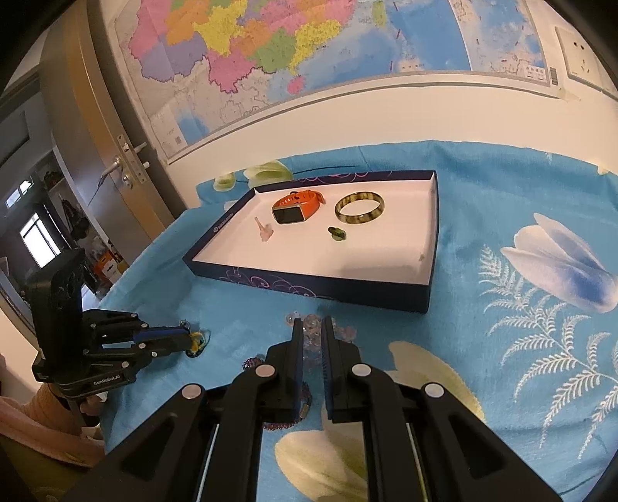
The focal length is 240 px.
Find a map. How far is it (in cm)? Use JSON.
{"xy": [256, 68], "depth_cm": 30.2}
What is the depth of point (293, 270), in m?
0.243
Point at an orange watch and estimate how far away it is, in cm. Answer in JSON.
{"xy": [297, 206], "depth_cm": 29.1}
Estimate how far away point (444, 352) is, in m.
0.132
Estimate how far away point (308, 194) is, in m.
0.330
